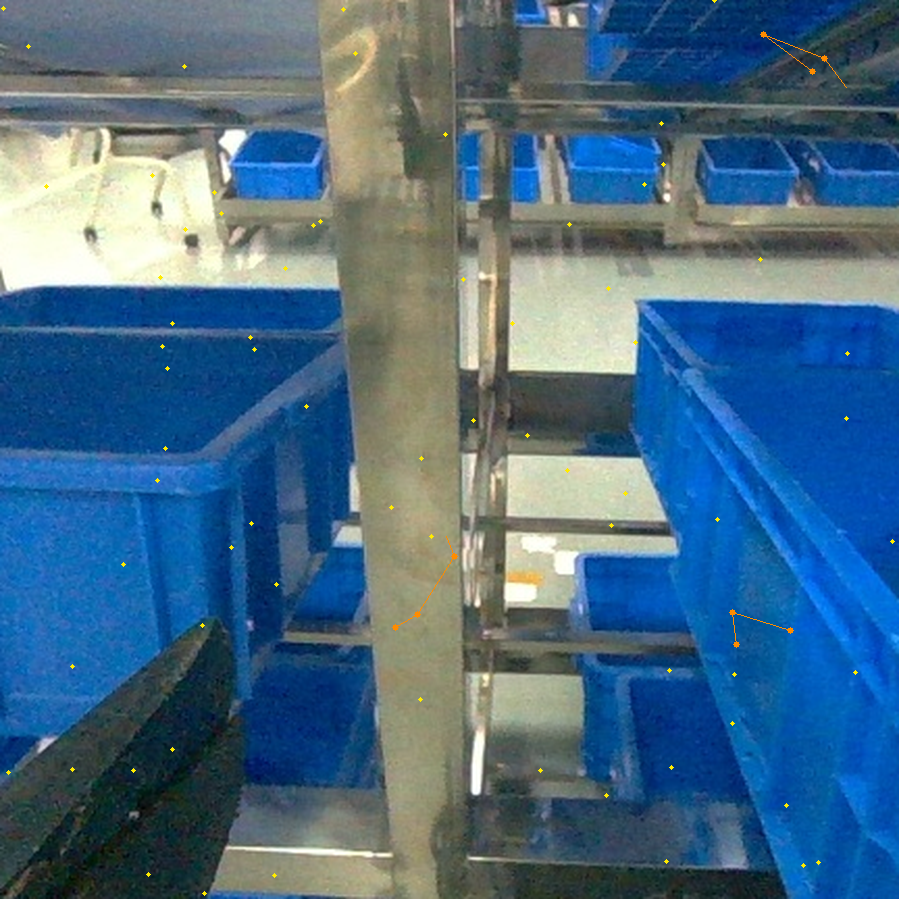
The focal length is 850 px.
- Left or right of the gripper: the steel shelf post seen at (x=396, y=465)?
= left
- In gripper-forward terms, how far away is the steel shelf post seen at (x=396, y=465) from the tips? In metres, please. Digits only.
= 0.18
